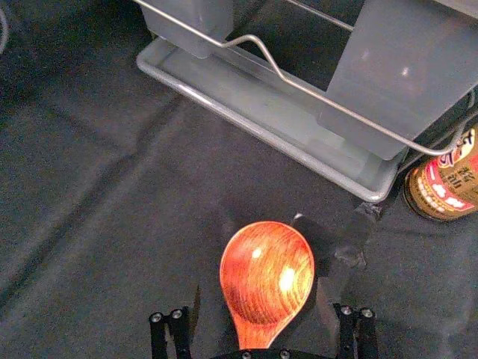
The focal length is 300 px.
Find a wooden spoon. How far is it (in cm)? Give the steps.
Pixel: (266, 272)
Endpoints: (252, 223), (284, 328)
Apparent size = √((284 - 252)² + (328 - 223)²) = 110 px
True size ≈ 7.1 cm
Distance = focal length × true size / apparent size = 300 × 7.1 / 110 = 19.4 cm
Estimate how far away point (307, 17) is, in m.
0.31
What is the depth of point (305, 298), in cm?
19.2
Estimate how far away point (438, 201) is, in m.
0.20
